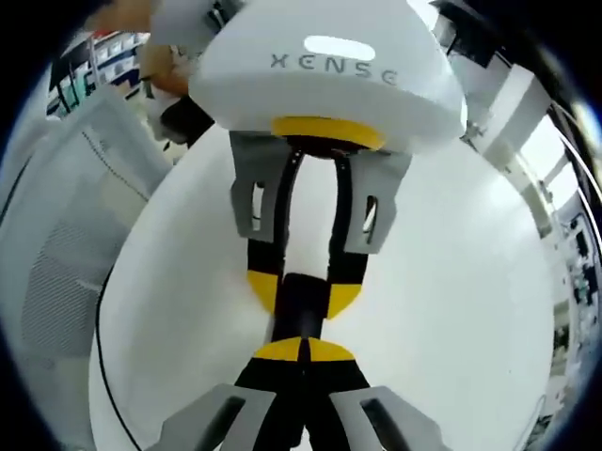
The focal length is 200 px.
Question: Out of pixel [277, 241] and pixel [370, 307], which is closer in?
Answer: Pixel [277, 241] sits closer.

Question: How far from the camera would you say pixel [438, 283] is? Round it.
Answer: Somewhere near 19 centimeters.

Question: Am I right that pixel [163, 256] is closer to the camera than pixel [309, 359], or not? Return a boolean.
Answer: False

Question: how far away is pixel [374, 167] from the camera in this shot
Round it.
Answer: 9 centimeters from the camera.

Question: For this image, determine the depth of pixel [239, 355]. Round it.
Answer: 14 centimeters.

